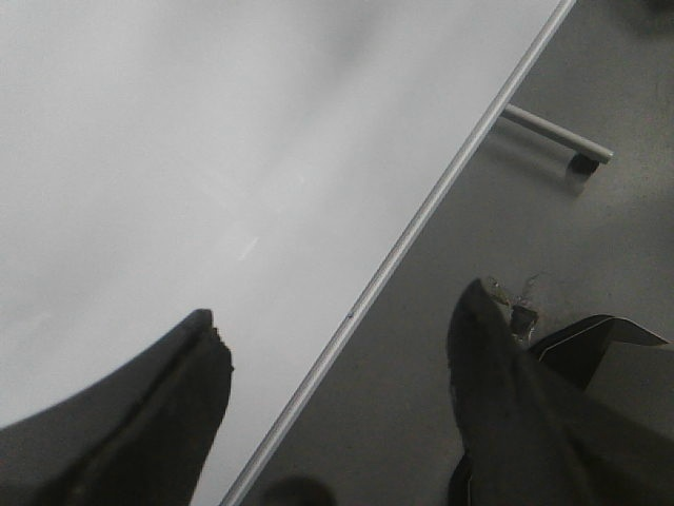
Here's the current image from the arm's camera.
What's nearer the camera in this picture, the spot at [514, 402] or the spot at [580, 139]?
spot at [514, 402]

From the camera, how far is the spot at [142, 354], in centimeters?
9.3

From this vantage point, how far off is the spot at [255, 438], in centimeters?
40.8

